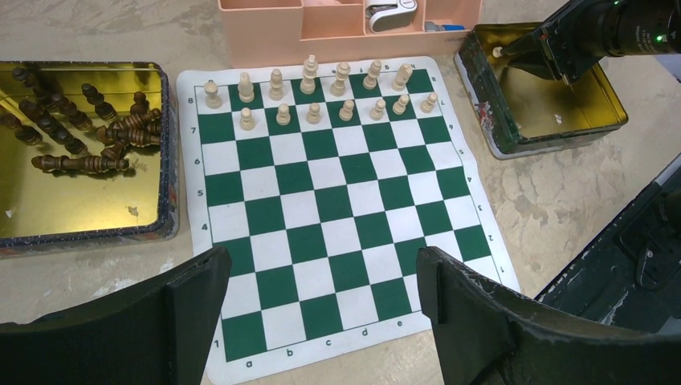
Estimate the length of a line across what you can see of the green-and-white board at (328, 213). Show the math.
True size ≈ 33.0 cm
Edge pixels: (192, 229), (485, 195)
Apparent size = √((485 - 192)² + (229 - 195)²) = 295 px
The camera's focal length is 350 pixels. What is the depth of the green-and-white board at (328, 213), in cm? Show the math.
Distance from the camera = focal length × true size / apparent size = 350 × 33.0 / 295 = 39.2 cm
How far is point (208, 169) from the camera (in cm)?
36.4
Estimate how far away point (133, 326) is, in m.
0.08
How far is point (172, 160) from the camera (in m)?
0.34
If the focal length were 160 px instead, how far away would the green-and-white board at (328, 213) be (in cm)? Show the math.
Distance from the camera = focal length × true size / apparent size = 160 × 33.0 / 295 = 17.9 cm
